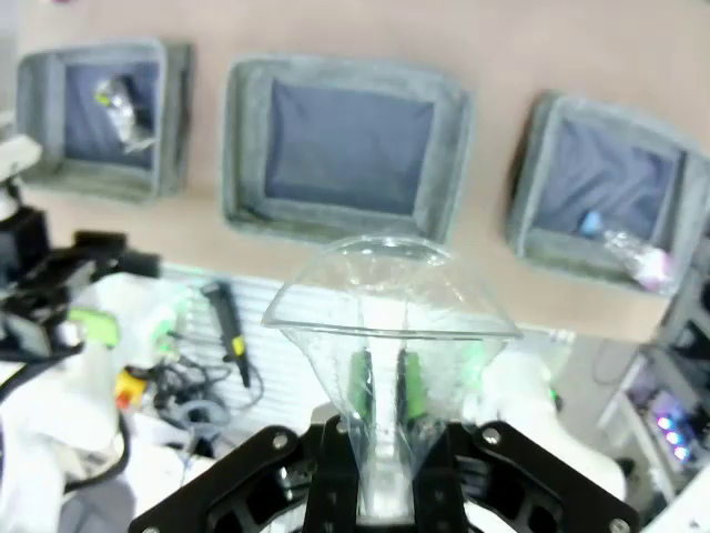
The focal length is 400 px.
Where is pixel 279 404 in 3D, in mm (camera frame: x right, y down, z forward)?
(-187, 313, 921)

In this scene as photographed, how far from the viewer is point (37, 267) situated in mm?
272

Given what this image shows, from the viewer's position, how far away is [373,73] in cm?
45.8

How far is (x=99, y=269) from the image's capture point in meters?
0.311

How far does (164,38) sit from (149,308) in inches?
20.70

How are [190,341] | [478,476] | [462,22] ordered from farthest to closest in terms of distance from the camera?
[190,341] > [462,22] > [478,476]

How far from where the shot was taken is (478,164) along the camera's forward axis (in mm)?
507

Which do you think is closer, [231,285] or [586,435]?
[231,285]

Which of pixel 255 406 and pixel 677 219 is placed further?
pixel 255 406

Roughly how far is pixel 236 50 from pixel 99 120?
0.250m

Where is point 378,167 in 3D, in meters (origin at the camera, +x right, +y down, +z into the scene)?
(0.028, -0.139, 0.518)

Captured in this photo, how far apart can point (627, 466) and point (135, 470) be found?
261.4 cm

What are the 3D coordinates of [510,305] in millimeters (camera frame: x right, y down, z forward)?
(237, 50, 597)

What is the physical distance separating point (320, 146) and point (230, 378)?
1.997ft

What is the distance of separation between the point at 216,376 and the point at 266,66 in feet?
2.262

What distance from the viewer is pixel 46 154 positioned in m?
0.503

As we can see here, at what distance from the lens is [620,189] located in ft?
1.615

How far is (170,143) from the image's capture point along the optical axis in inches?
18.45

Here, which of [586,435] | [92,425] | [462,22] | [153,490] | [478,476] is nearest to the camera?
[478,476]

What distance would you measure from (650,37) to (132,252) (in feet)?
2.305

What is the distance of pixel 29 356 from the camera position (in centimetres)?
23.3

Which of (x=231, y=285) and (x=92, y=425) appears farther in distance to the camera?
(x=231, y=285)

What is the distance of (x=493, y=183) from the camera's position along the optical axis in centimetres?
51.7
